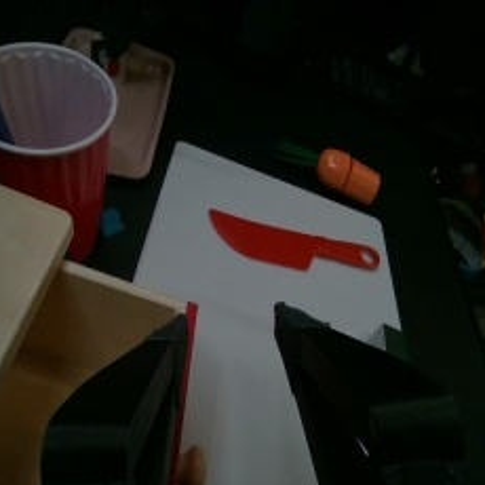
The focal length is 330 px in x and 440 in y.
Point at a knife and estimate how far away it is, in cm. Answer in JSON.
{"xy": [256, 241], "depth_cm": 29.6}
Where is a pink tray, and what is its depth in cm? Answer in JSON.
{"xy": [142, 81], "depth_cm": 38.2}
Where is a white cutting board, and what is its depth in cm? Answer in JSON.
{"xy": [243, 410], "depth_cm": 22.0}
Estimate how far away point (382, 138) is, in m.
0.455
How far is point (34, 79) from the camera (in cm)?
21.7
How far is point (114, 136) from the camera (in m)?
0.325
